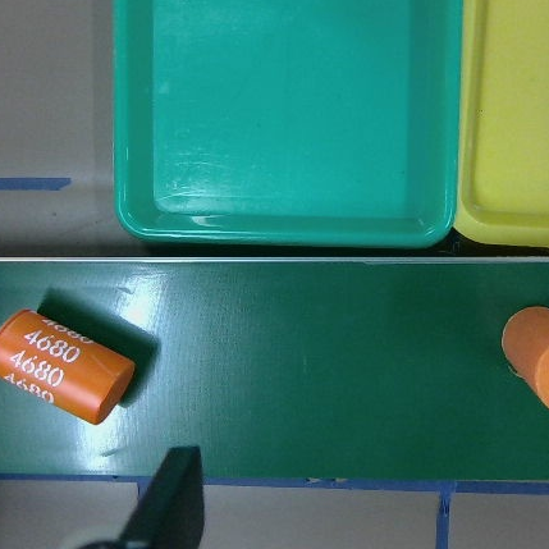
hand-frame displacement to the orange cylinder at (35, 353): 20 cm to the left, 4 cm down, 22 cm forward
